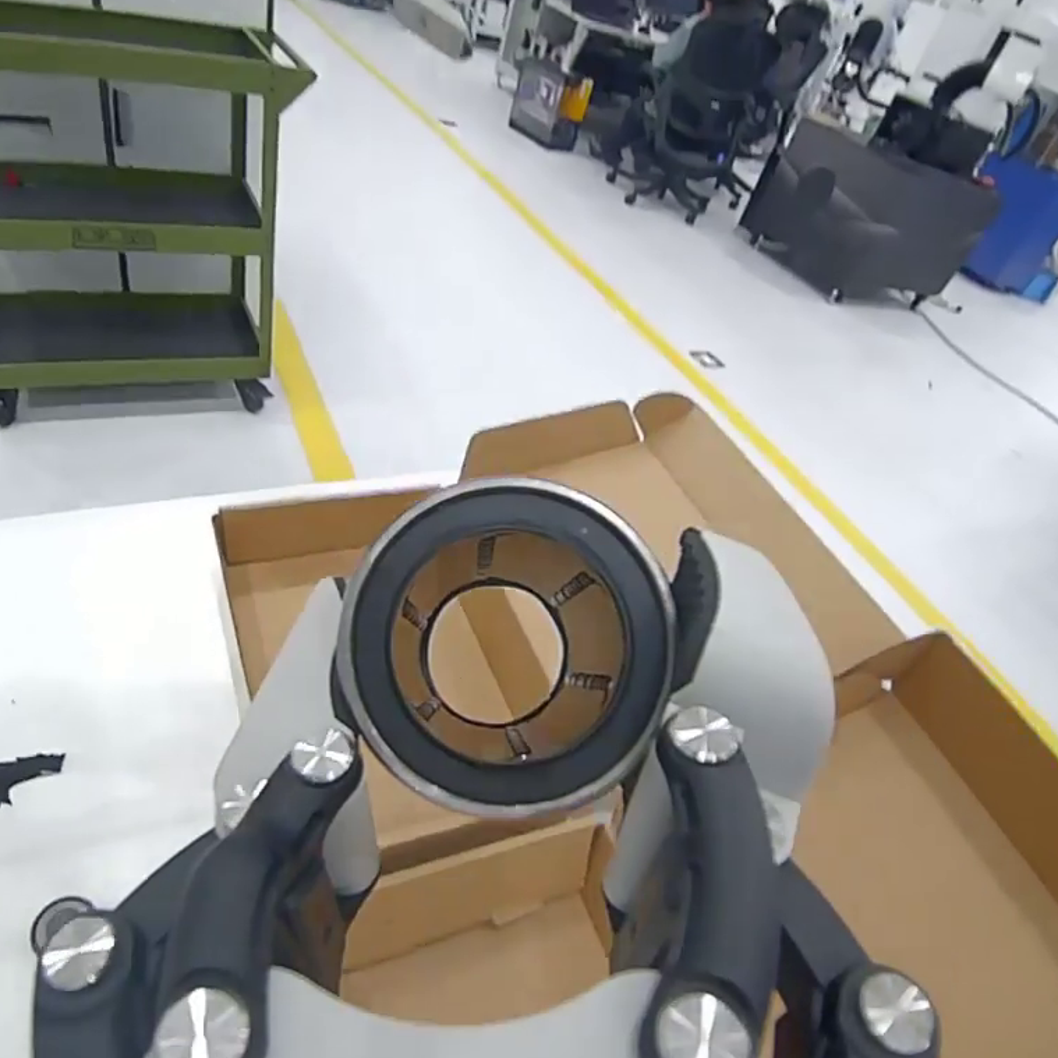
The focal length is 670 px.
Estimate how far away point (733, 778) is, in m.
0.08
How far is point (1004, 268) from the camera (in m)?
3.61
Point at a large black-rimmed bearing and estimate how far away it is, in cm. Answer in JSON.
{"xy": [538, 537], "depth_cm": 10.5}
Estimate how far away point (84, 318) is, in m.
1.56
